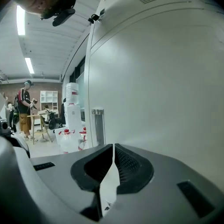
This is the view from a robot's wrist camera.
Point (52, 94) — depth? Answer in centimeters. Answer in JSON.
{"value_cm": 293}
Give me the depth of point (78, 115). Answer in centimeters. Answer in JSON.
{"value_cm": 129}
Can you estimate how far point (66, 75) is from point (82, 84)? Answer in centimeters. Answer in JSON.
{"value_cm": 189}
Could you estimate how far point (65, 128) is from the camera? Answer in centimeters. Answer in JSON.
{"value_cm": 120}
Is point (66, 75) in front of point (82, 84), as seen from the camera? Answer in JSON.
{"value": false}
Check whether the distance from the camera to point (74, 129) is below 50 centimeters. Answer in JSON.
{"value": false}
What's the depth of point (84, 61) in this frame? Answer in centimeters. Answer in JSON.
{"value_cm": 196}
